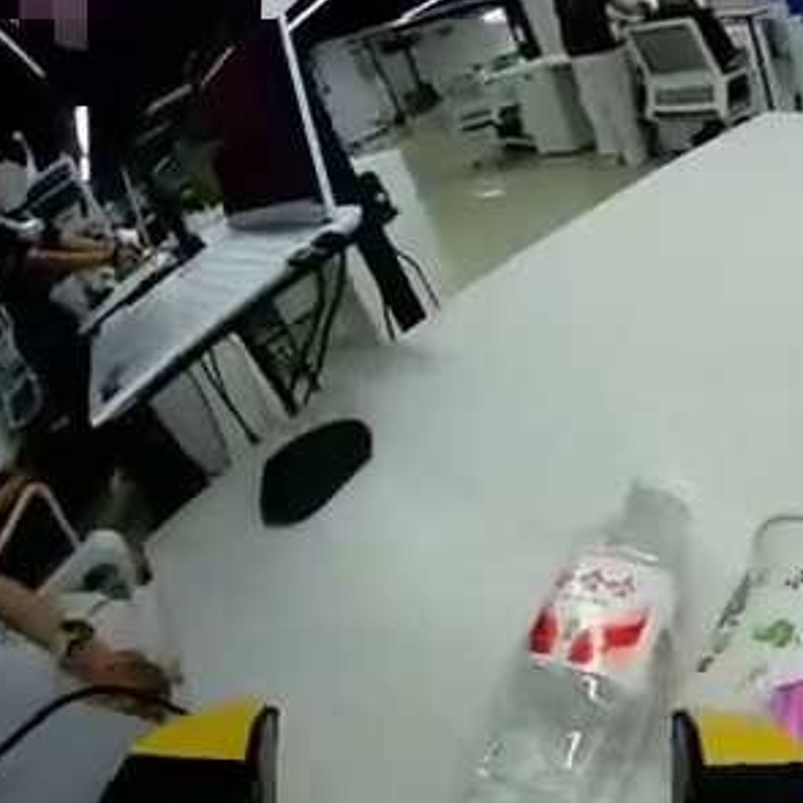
The way the mouse must go, vertically in the frame, to land at the paper cup is down.
For the paper cup to get to the mouse, it must be dragged across the image to the left.
the mouse is the destination; in depth from the camera, the paper cup goes farther
